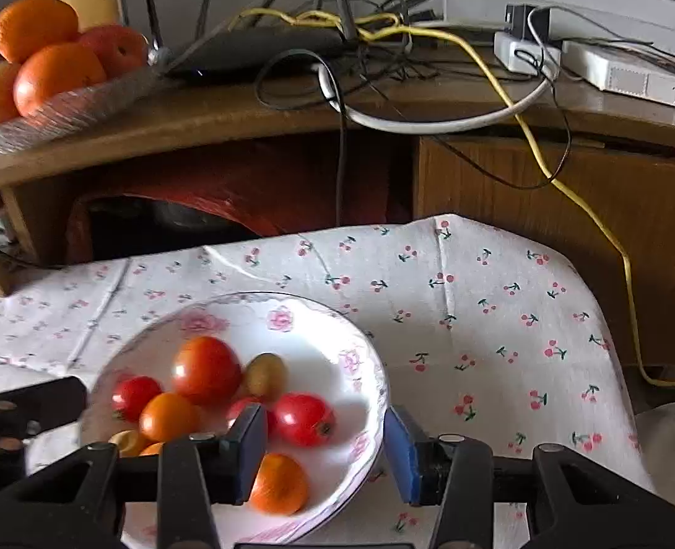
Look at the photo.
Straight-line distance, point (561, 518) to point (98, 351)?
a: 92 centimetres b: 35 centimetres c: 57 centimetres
b

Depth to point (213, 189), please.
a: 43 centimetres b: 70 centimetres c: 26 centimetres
a

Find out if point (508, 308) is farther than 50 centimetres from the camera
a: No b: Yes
a

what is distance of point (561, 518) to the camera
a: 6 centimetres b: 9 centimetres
a

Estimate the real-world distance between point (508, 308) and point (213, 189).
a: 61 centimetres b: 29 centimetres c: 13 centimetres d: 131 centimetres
b

